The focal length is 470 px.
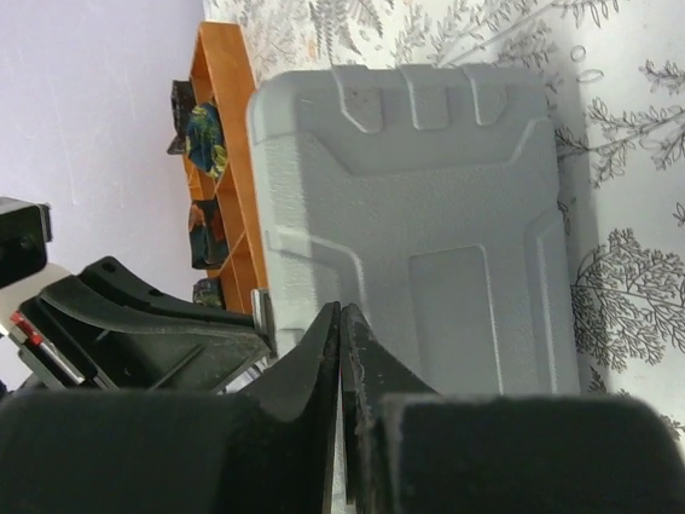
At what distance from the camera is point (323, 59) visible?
15.16 inches

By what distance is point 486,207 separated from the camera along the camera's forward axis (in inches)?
6.82

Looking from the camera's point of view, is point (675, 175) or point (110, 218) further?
point (110, 218)

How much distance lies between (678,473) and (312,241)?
0.428ft

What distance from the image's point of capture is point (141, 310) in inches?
10.30

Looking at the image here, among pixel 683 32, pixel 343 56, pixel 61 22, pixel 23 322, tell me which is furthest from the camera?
pixel 61 22

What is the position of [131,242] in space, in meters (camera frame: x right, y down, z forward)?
(-0.335, -0.023, 0.747)

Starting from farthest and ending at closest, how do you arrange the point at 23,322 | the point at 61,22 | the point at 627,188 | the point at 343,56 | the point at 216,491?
the point at 61,22 > the point at 343,56 > the point at 23,322 > the point at 627,188 > the point at 216,491

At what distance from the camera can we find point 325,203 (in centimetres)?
15.6

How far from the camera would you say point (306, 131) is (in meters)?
0.154

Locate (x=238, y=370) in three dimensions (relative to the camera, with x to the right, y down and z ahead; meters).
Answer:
(-0.053, 0.058, 0.243)

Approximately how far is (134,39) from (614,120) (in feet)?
2.394

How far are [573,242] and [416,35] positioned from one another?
15.5cm

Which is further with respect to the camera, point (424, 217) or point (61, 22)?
point (61, 22)

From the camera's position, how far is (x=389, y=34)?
301mm

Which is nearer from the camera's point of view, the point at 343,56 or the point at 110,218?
the point at 343,56

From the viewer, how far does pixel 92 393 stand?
0.034 meters

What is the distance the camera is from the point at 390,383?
0.271 feet

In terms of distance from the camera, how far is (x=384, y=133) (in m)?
0.162

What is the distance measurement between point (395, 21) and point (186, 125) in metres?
0.381

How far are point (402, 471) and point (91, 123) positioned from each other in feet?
2.615

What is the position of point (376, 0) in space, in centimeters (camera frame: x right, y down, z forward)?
(2.2, -16.8, 30.7)

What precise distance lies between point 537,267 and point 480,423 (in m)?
0.166
